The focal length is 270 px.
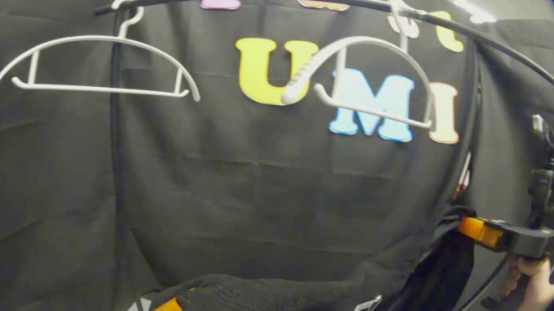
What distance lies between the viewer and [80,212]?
767 mm

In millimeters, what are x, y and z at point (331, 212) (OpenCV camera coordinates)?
(247, 274, 1105)

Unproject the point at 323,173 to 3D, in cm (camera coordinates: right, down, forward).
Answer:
(19.8, 8.4, 108.8)

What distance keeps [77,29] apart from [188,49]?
1.568 feet

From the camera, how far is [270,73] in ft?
3.462

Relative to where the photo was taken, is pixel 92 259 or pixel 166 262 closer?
pixel 92 259

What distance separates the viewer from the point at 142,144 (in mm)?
1021

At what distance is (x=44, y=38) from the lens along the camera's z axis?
1.699 feet

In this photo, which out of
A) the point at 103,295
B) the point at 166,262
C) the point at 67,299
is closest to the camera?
the point at 67,299

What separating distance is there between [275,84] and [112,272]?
1.227 m

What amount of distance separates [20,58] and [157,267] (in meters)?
1.265

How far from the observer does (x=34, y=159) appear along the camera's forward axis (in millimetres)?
561

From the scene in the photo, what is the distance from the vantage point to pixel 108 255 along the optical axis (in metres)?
0.907

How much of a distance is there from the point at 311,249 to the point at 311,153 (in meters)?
0.494

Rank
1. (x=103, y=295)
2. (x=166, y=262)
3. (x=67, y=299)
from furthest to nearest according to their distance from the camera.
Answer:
1. (x=166, y=262)
2. (x=103, y=295)
3. (x=67, y=299)

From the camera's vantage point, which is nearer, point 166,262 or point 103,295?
point 103,295

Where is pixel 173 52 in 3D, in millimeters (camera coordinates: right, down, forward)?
(-416, -507, 977)

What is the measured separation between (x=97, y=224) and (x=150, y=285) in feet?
1.916

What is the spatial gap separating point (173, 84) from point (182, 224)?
71.4 cm

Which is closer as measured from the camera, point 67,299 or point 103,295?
point 67,299

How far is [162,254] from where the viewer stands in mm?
1124

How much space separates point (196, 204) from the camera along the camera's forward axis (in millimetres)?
1088

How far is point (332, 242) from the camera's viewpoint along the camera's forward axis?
111.9 centimetres
